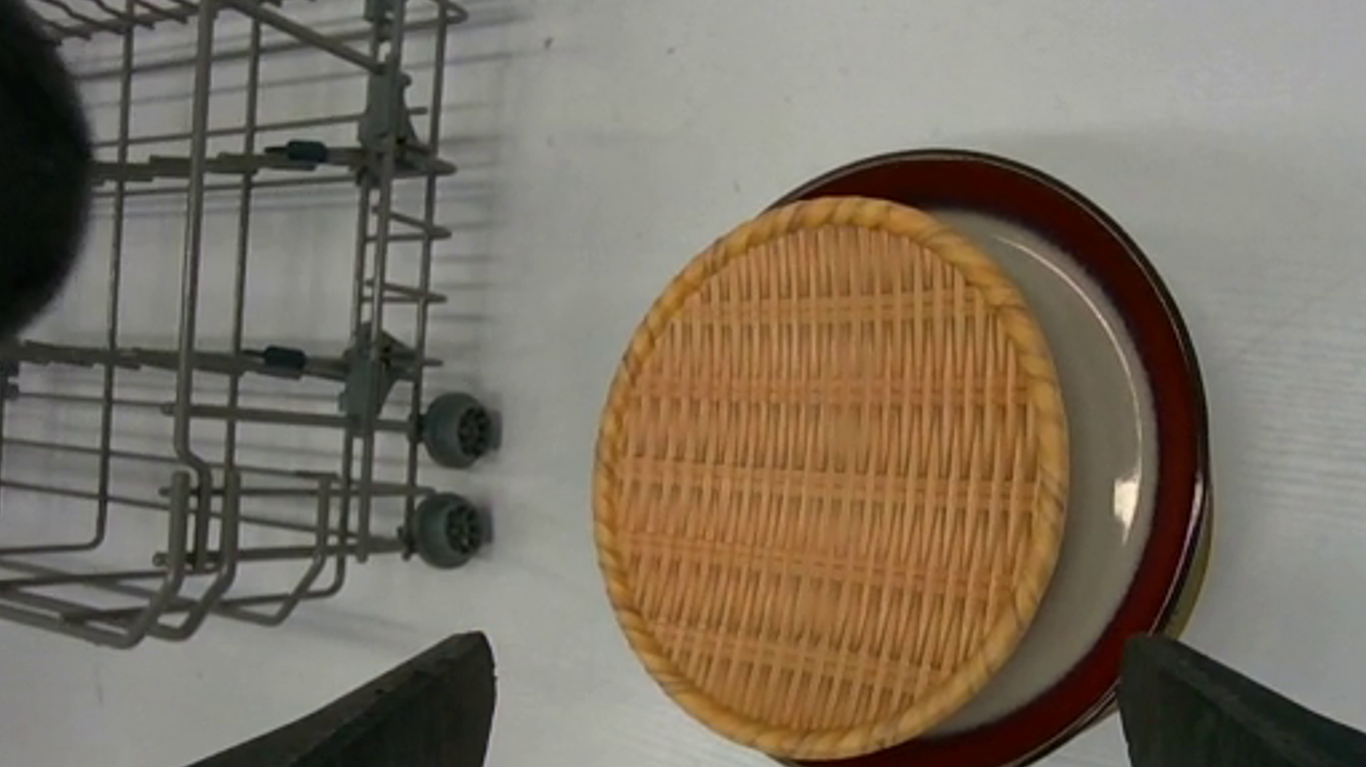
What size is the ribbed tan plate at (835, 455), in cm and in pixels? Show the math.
True size: about 17.2 cm
Edges: (831, 199), (831, 757)
Size in the image = 757 - 199 = 558 px
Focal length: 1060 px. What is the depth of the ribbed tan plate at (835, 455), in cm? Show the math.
Depth = focal length * true size / size in the image = 1060 * 17.2 / 558 = 32.7 cm
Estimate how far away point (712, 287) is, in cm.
36.1
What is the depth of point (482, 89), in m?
0.507
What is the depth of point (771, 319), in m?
0.349
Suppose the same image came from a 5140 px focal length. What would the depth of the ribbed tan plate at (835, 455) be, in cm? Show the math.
Depth = focal length * true size / size in the image = 5140 * 17.2 / 558 = 158.4 cm
